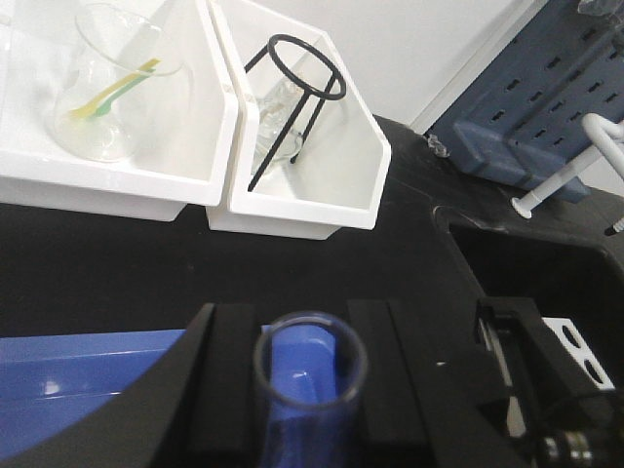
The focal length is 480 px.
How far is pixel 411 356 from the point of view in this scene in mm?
93

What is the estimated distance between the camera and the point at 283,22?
501mm

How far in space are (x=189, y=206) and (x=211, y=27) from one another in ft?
0.489

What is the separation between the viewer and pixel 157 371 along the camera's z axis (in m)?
0.086

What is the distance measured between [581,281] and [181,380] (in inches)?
39.18

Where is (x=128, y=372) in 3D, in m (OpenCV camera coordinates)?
(-0.098, 0.089, 0.281)

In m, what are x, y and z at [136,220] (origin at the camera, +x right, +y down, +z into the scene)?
(-0.126, 0.002, 0.376)

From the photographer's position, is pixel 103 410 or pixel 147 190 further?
pixel 147 190

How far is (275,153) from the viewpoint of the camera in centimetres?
44.4

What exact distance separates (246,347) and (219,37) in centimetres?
35.2

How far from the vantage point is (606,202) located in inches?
44.46

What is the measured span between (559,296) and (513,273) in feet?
0.658

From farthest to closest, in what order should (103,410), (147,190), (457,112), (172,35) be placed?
(457,112)
(172,35)
(147,190)
(103,410)

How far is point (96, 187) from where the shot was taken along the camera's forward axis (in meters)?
0.309

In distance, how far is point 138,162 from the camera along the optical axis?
0.400 metres

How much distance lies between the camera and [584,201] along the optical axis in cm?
104.3

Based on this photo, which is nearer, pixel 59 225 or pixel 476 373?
pixel 476 373

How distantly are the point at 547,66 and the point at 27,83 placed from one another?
70.2cm

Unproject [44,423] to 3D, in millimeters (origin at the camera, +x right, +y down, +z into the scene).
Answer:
(-135, 110, 261)

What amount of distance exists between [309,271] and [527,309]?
0.313m

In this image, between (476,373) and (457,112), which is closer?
(476,373)

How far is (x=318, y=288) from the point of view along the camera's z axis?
44.0 cm

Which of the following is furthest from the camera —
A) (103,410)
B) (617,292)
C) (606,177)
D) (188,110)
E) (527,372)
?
(606,177)
